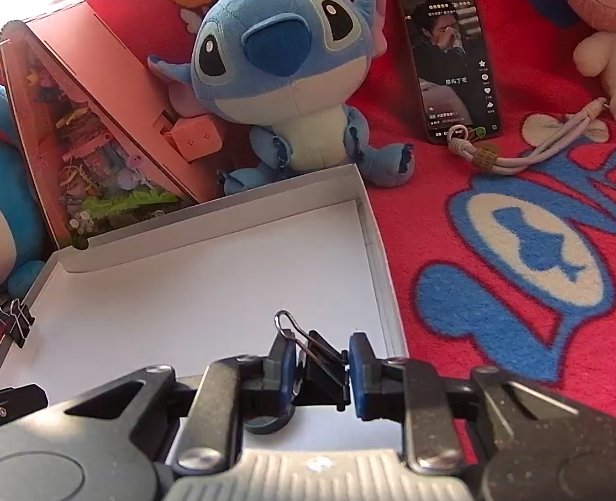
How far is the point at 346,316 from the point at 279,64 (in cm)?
17.5

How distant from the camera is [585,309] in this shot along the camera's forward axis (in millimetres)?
190

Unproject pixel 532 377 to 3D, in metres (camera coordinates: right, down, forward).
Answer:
(0.111, 0.064, 0.176)

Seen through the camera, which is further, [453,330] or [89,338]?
[89,338]

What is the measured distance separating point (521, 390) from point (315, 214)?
25.3 centimetres

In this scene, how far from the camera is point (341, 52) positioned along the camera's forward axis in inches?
10.94

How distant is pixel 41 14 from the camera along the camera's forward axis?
0.787 feet

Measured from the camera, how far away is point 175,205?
34.4 centimetres

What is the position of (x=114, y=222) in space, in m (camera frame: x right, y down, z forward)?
(-0.179, -0.026, 0.352)

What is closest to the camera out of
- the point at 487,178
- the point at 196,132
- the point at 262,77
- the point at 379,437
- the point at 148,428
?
the point at 148,428

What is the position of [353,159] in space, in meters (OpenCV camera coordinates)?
(0.036, -0.073, 0.323)

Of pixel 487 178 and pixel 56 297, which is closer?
pixel 487 178

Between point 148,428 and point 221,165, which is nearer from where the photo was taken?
point 148,428

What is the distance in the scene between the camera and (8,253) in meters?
0.328

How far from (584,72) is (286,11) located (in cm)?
30.4

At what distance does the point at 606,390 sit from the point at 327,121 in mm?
266

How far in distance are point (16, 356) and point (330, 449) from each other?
0.268 meters

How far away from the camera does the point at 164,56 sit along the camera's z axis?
0.356m

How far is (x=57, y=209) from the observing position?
0.346 metres

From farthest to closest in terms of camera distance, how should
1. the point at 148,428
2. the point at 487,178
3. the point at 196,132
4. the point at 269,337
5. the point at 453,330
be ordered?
the point at 196,132, the point at 487,178, the point at 269,337, the point at 453,330, the point at 148,428

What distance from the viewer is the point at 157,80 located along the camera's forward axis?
35.4cm

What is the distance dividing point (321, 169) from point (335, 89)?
6.4 centimetres

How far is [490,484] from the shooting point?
4.8 cm
